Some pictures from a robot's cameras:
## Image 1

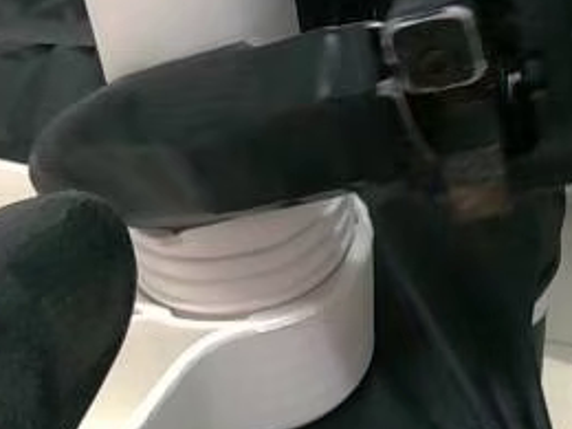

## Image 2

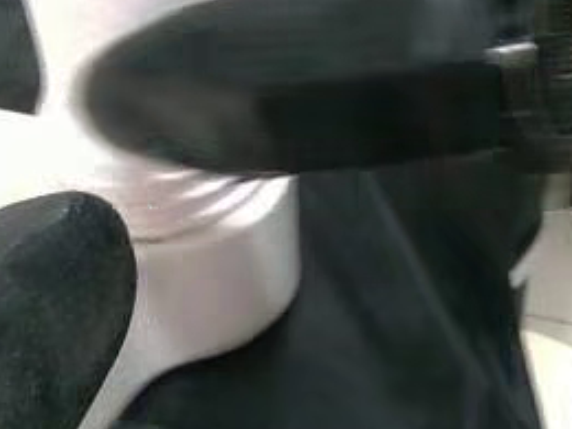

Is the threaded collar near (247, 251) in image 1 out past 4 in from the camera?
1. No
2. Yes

2. Yes

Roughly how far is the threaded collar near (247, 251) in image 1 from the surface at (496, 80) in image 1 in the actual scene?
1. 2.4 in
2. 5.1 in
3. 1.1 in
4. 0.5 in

1. 2.4 in

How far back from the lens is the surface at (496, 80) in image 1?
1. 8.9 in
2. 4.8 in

2. 4.8 in

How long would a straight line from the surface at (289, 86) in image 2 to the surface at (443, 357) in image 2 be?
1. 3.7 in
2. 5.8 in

1. 3.7 in

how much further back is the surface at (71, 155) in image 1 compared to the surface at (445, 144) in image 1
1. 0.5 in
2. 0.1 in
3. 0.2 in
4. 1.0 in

4. 1.0 in

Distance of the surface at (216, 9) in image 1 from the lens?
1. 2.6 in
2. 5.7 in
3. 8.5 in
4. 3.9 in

2. 5.7 in

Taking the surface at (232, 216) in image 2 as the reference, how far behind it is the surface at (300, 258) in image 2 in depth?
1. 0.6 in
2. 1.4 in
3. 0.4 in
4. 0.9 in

2. 1.4 in

